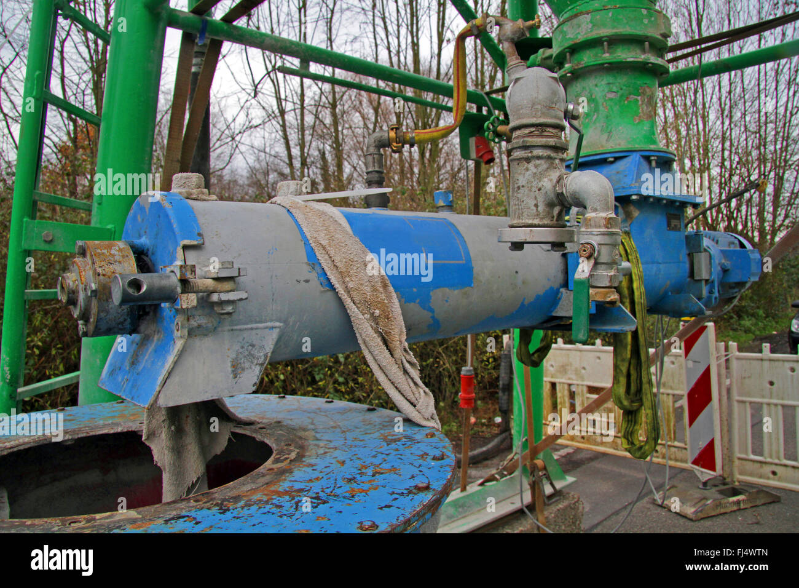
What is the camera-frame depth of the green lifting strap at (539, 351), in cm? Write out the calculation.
Edges: (533, 329), (533, 367)
True size across the view: about 15.6 cm
Size in pixels = 367 - 329 = 38 px
Focal length: about 570 px
Distance = focal length * true size / size in pixels = 570 * 15.6 / 38 = 234.0 cm
